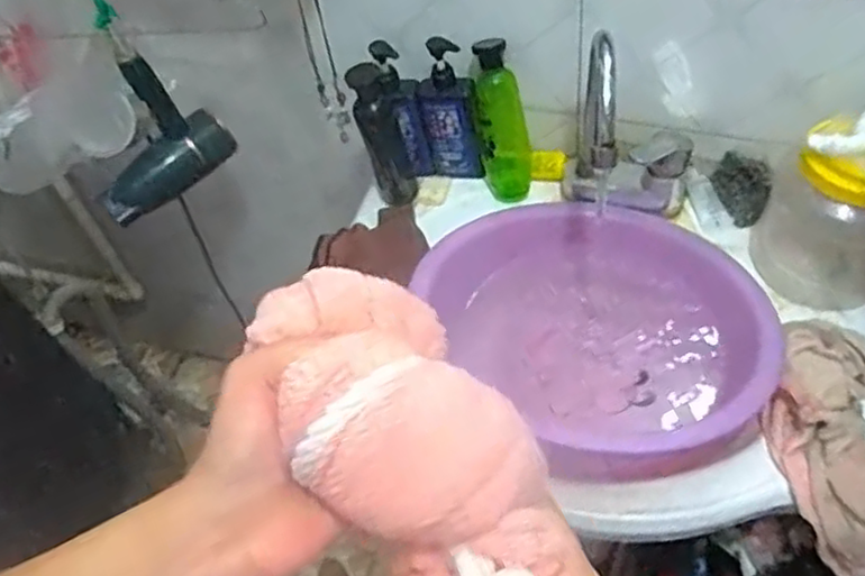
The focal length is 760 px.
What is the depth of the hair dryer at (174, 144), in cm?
92.3
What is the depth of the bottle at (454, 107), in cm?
87.4
